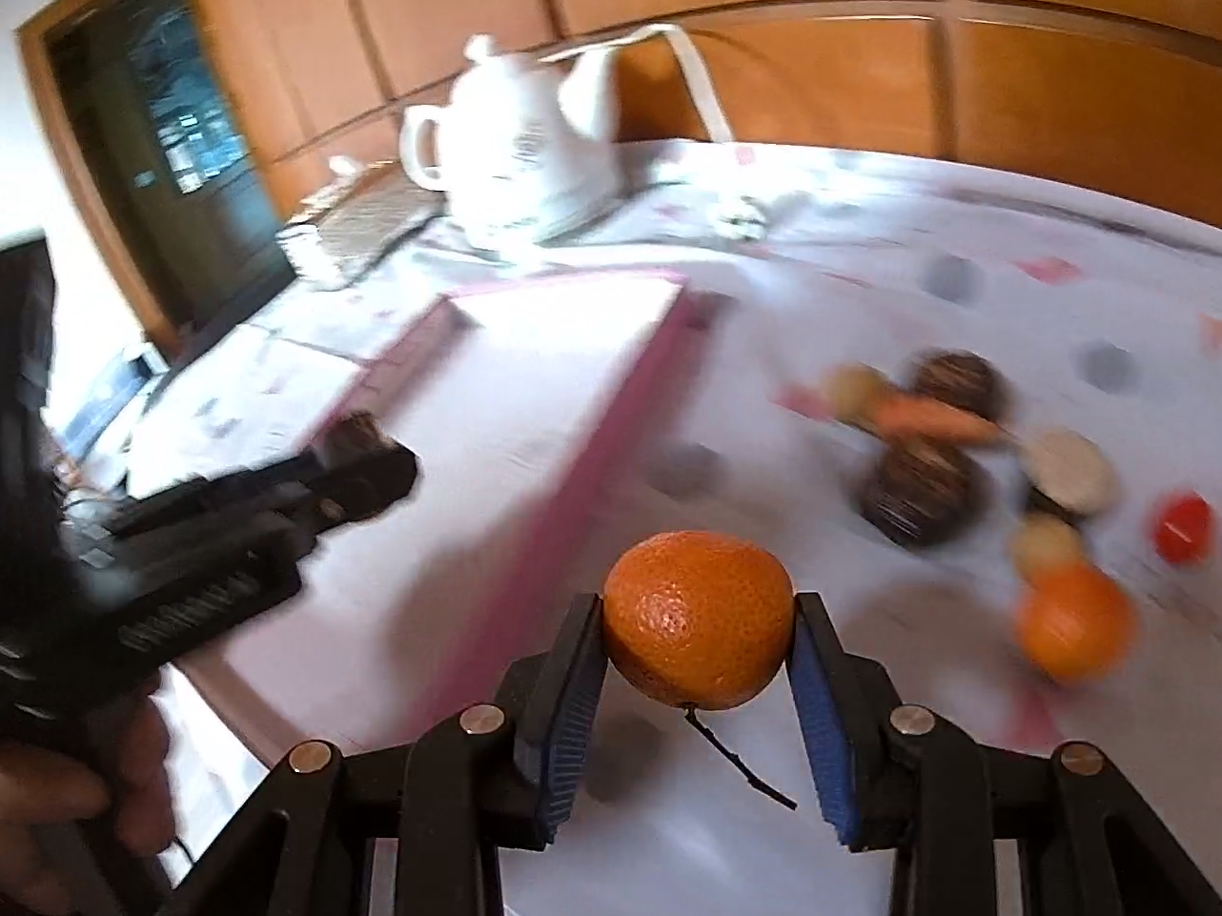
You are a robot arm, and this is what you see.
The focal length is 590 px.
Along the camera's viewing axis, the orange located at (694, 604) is 4.0 in out.
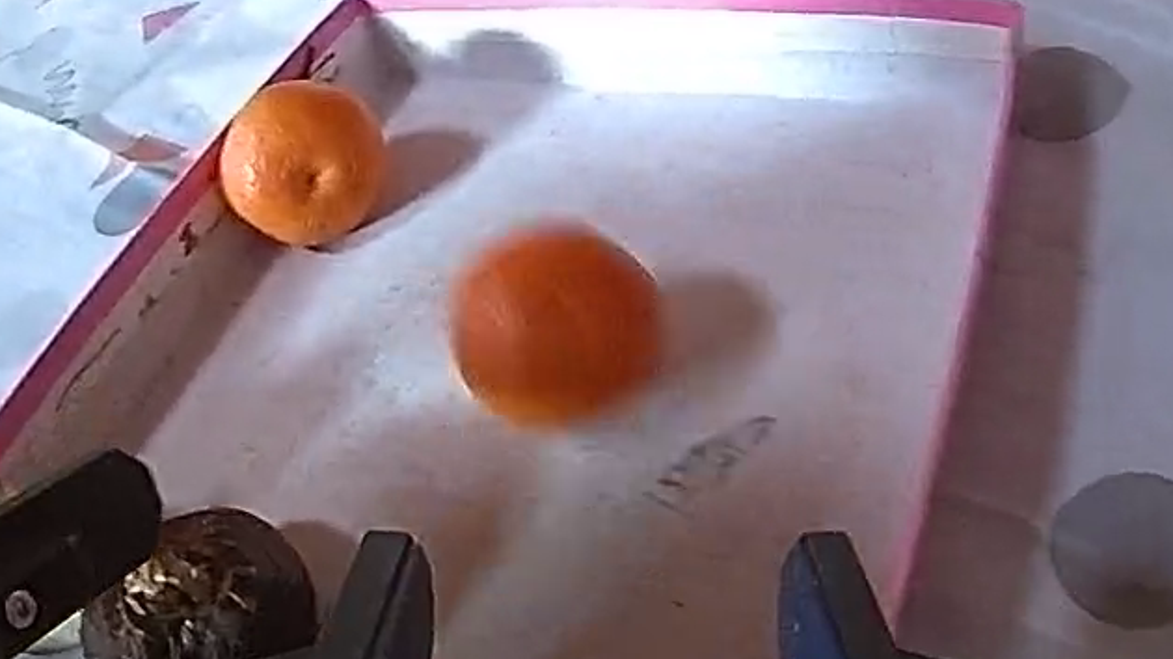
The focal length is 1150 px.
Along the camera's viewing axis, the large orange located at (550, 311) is 8.0 in out.
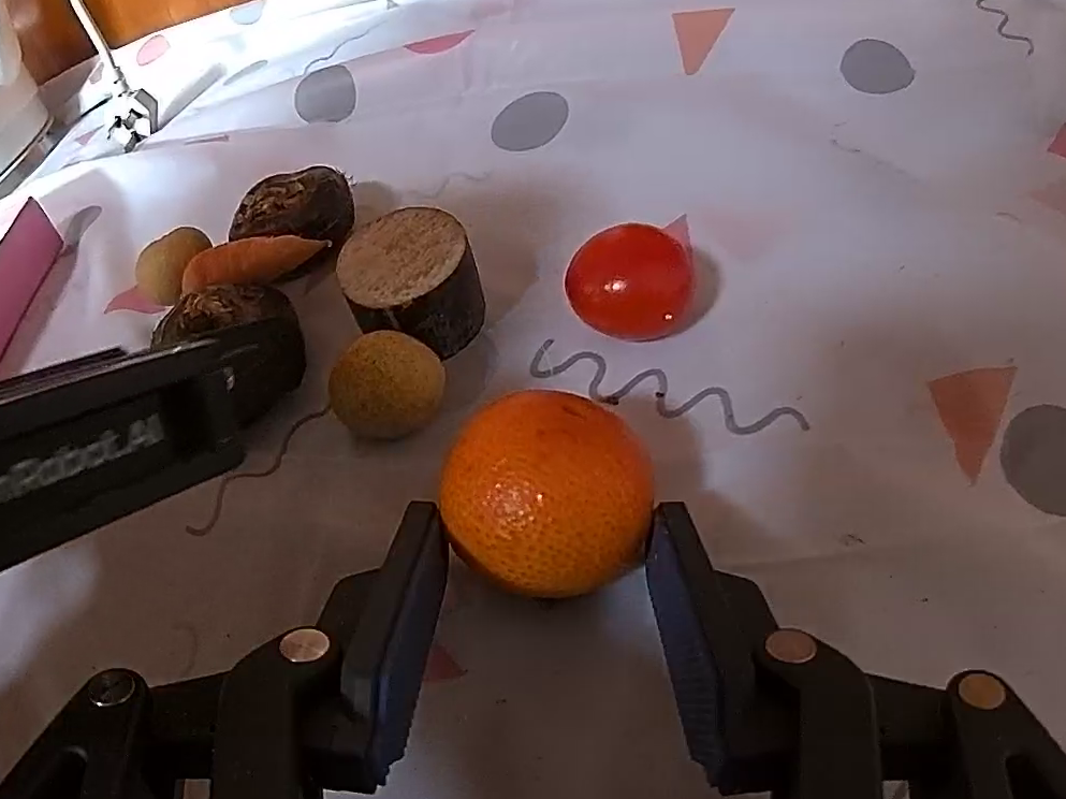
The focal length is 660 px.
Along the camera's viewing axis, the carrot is 7.0 in out.
